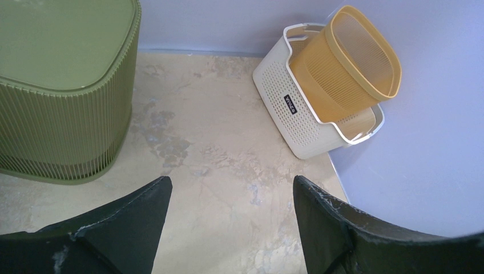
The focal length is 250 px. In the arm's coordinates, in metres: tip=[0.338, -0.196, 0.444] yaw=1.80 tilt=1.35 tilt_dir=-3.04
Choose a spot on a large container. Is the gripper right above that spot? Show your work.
Large container: at (69, 39)
Spot straight below the gripper: (133, 238)
Gap right in the picture ≈ -0.138 m
Gap up in the picture ≈ 0.167 m
Picture right, in the arm's axes = (cos(yaw), sin(yaw)) = (cos(1.80), sin(1.80)) = (-0.227, 0.974)
Picture up, in the arm's axes = (-sin(yaw), cos(yaw)) = (-0.974, -0.227)
Move = gap right × picture right + gap up × picture up = -0.138 × (-0.227, 0.974) + 0.167 × (-0.974, -0.227) = (-0.131, -0.172) m
Goal = tip + move = (0.338, -0.196) + (-0.131, -0.172) = (0.207, -0.368) m
Distance to move = √((-0.131)² + (-0.172)²) = 0.216 m
Lined up (within 0.02 m)? 0.216 ≥ 0.02, so no
